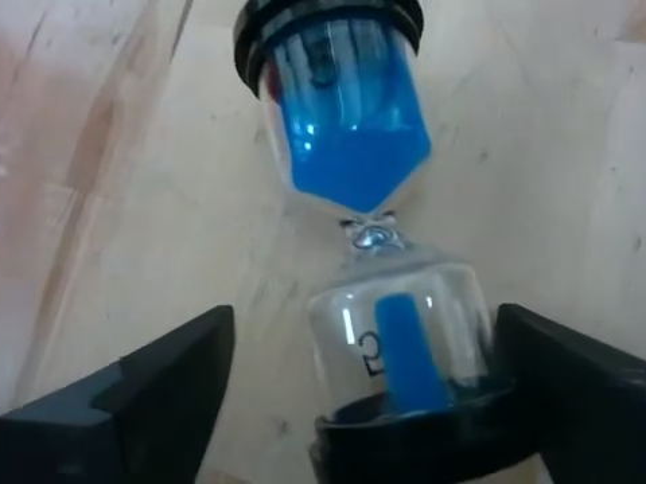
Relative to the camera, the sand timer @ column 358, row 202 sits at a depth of 9.4 centimeters.
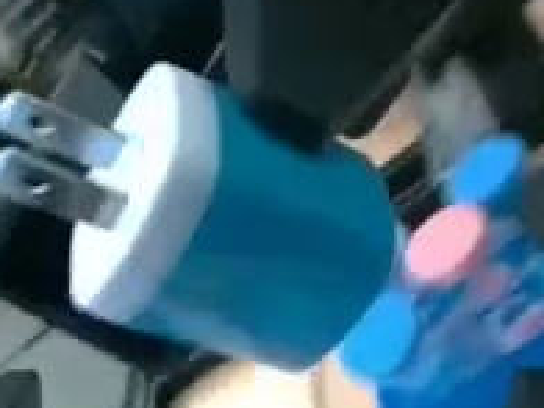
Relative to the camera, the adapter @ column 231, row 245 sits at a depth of 10.3 centimeters.
